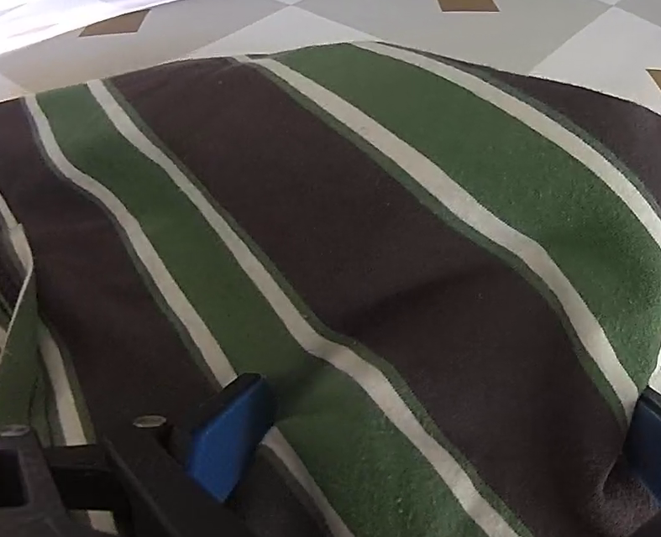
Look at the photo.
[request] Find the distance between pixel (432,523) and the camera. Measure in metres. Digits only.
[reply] 0.112
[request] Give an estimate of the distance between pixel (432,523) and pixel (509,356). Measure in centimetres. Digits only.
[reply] 3.7
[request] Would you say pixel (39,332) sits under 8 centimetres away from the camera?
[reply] No
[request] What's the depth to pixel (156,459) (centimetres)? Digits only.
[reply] 8.4
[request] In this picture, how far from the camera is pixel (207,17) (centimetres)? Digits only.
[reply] 40.5
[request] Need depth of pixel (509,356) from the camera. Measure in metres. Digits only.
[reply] 0.122
